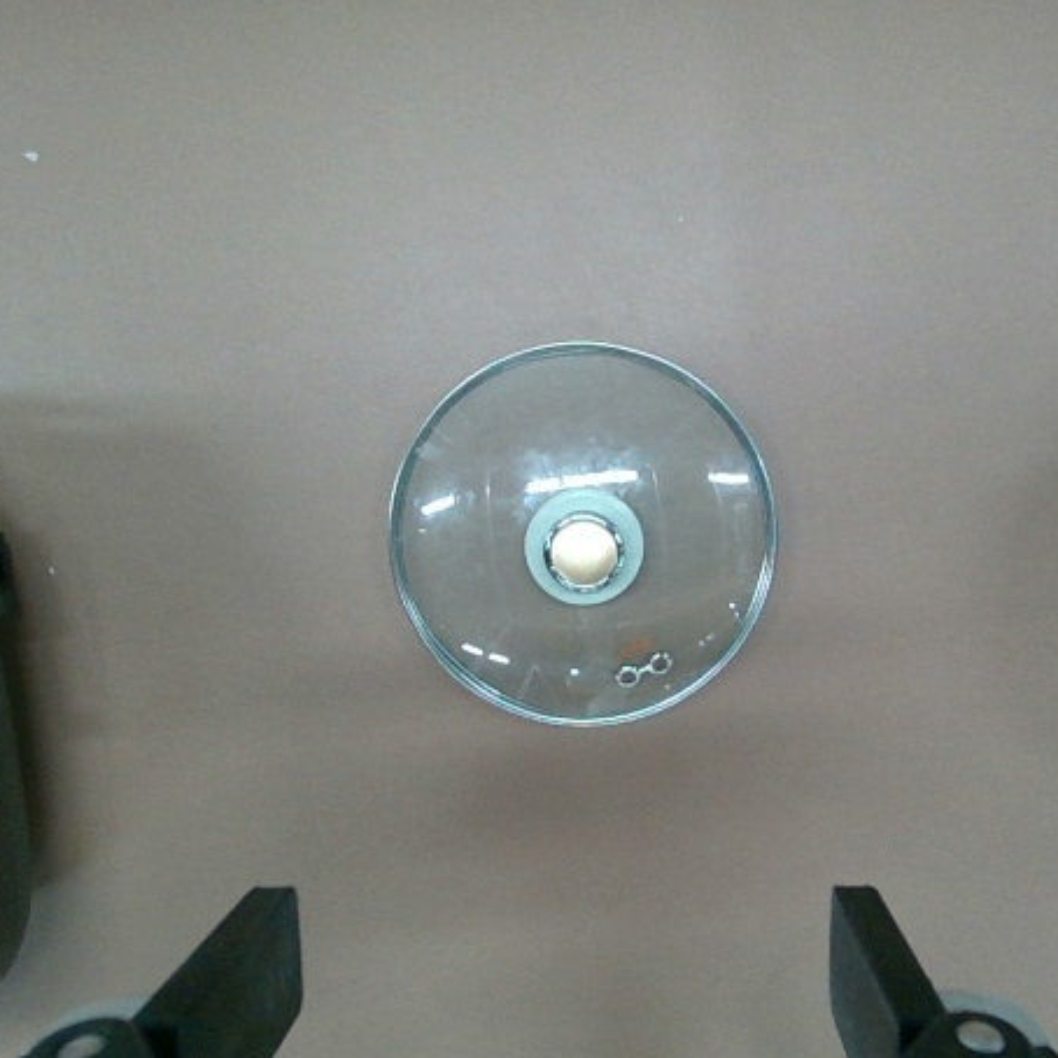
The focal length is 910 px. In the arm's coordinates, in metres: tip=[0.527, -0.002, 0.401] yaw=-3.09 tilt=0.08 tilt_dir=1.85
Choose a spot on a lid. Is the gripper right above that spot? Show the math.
Lid: pixel (583, 532)
Going straight down, the gripper lands at: (594, 575)
Gap right in the picture ≈ -0.006 m
Gap up in the picture ≈ 0.023 m
Picture right, in the arm's axes = (cos(yaw), sin(yaw)) = (cos(-3.09), sin(-3.09)) = (-0.999, -0.052)
Picture up, in the arm's axes = (-sin(yaw), cos(yaw)) = (0.052, -0.999)
Move = gap right × picture right + gap up × picture up = -0.006 × (-0.999, -0.052) + 0.023 × (0.052, -0.999) = (0.007, -0.023) m
Goal = tip + move = (0.527, -0.002) + (0.007, -0.023) = (0.534, -0.025) m
Distance to move = √(0.007² + (-0.023)²) = 0.024 m
Lined up (within 0.02 m)? 0.024 ≥ 0.02, so no
